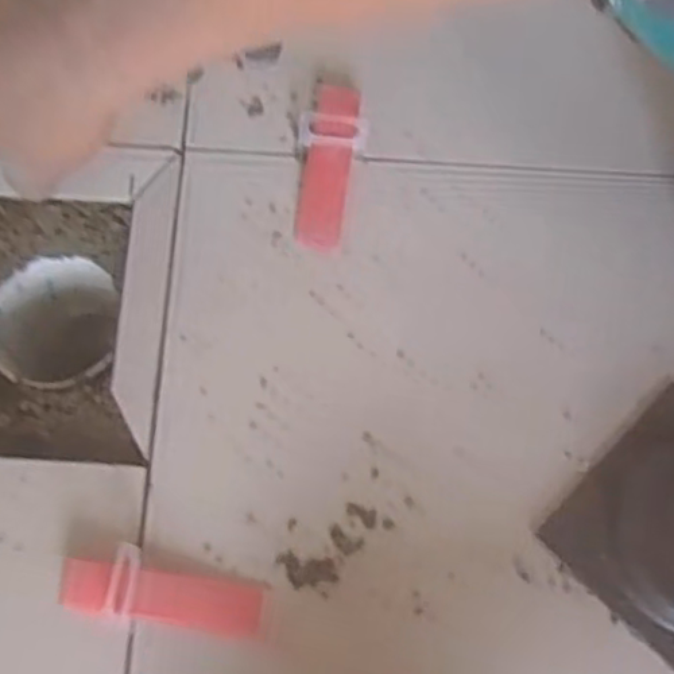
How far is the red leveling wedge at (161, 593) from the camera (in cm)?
34.9
